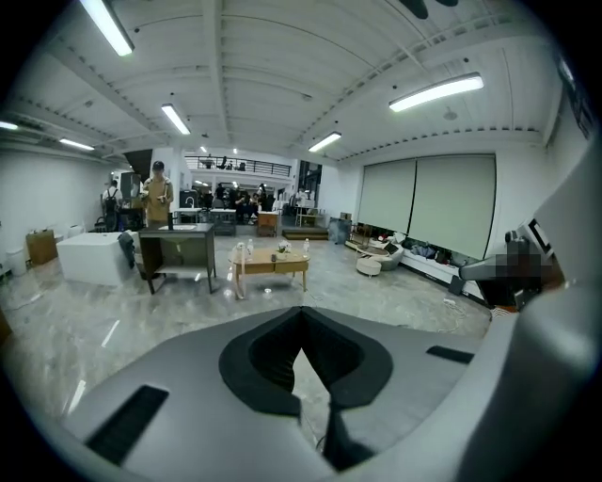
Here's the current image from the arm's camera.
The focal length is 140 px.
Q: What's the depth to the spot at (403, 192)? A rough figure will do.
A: The spot at (403, 192) sits about 3.0 m away.
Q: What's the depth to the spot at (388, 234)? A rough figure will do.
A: The spot at (388, 234) sits about 3.5 m away.
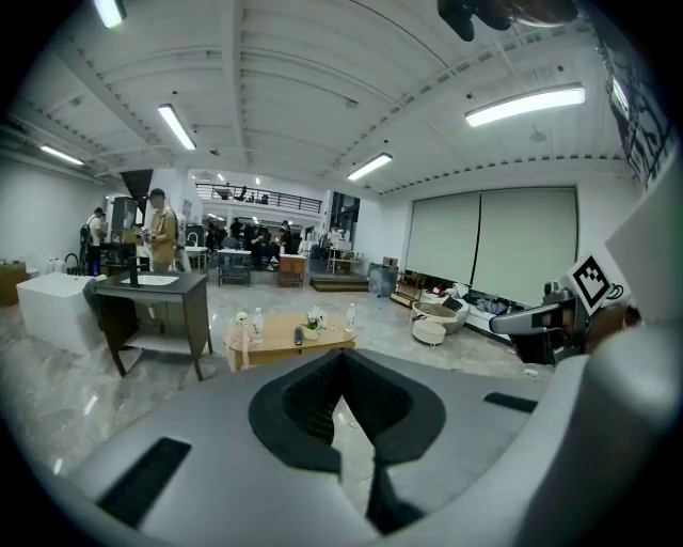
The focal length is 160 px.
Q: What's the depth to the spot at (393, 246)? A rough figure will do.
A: The spot at (393, 246) sits about 4.3 m away.
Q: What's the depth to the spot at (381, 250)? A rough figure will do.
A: The spot at (381, 250) sits about 4.7 m away.
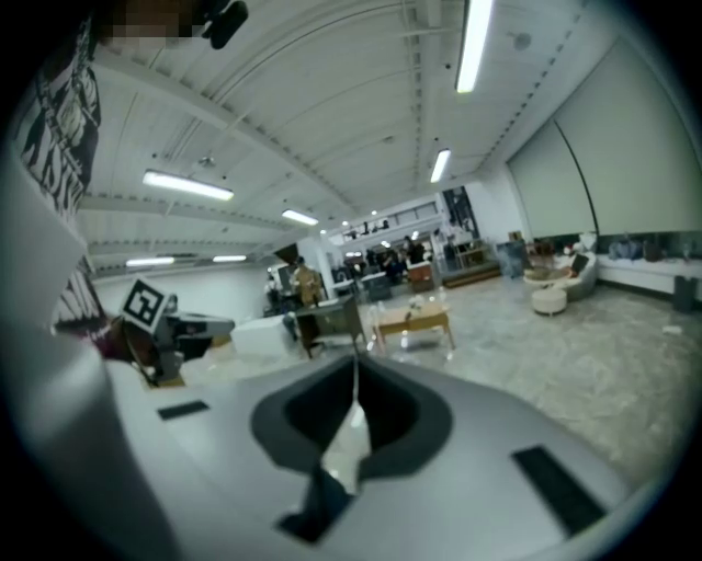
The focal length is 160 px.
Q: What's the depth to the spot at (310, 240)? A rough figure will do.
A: The spot at (310, 240) sits about 5.6 m away.
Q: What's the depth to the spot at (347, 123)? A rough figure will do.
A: The spot at (347, 123) sits about 1.6 m away.
